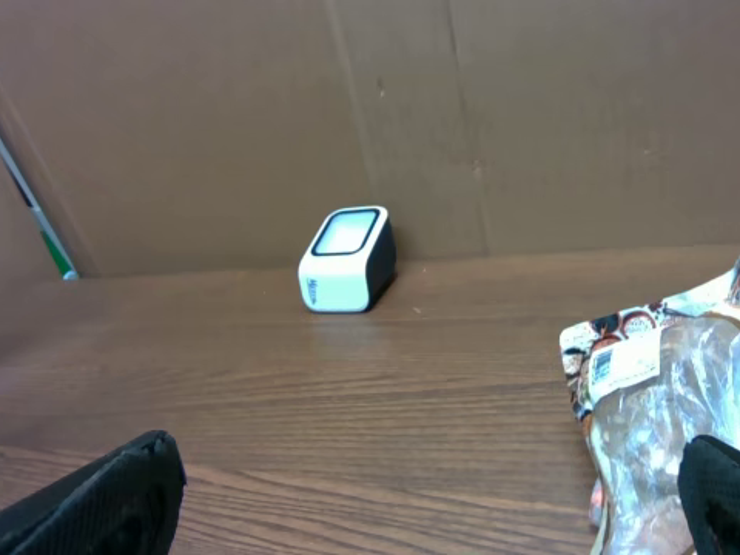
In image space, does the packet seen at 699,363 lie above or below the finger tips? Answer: above
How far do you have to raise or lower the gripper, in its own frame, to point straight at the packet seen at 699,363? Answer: 65 mm down
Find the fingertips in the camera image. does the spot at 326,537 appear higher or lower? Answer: lower
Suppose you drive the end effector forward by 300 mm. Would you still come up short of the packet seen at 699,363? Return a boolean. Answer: false
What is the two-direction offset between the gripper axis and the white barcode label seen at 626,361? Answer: 97 mm right; 82 mm down
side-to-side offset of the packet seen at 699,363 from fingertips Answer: 121 mm right
